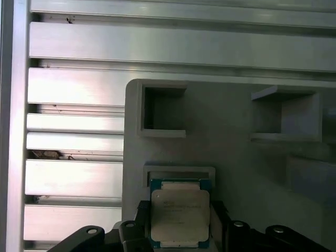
Question: I'm trying to tell which is farther from the camera, the holder tray at column 226, row 147 or the cpu at column 180, row 215.
Answer: The holder tray

Question: Less than 300mm between the lens and pixel column 224, row 59? Yes or no?
Answer: Yes

Question: Pixel column 224, row 217 or pixel column 237, row 169, which one's closer?
Answer: Pixel column 224, row 217

Question: How far is the holder tray at column 226, row 147 located from the bench at column 73, row 131?
Answer: 132mm

Question: Estimate the distance that separates the cpu at column 180, row 215 and pixel column 163, row 198.
Answer: 17mm

Question: What's the depth to the bench at column 73, row 131?
Answer: 181mm

